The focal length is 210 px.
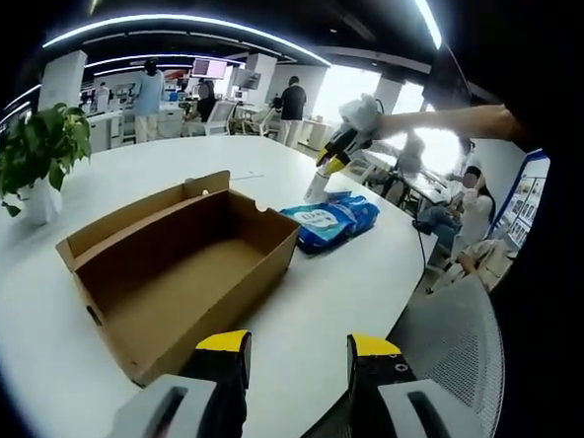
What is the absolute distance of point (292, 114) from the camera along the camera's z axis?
10.076 ft

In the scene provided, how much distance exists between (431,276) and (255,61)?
5879mm

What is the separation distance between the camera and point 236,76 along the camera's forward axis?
109.47 inches

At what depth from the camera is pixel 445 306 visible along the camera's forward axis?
0.864 feet

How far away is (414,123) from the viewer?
0.369 metres

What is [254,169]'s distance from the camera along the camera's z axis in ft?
2.372

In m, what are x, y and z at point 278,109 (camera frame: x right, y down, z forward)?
(-0.220, -1.745, 2.962)

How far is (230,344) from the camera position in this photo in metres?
0.080

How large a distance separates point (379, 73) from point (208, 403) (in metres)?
5.078

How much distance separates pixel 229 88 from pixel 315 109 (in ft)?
7.806

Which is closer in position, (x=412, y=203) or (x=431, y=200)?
(x=431, y=200)

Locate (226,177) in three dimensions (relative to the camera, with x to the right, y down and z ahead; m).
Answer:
(-0.120, -0.078, 0.365)

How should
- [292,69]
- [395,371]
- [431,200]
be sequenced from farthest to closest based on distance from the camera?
[292,69] > [431,200] > [395,371]

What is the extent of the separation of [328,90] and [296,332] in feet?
17.423

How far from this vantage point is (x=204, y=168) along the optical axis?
64.3 cm

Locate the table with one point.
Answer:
(34, 307)

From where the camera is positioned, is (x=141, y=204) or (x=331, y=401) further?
(x=141, y=204)

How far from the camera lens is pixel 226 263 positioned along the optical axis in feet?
1.063
